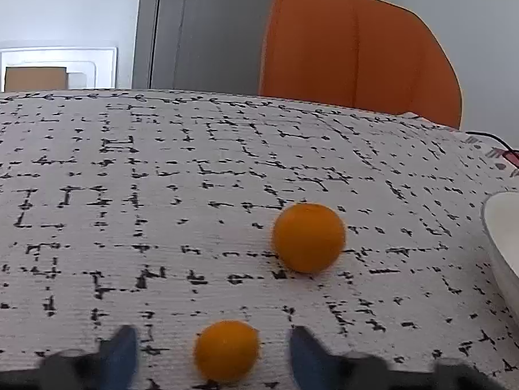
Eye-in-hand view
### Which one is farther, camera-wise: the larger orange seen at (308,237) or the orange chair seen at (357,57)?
the orange chair

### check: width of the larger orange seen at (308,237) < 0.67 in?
no

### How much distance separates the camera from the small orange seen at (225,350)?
15.3 cm

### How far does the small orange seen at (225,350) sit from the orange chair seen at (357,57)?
74.9 cm

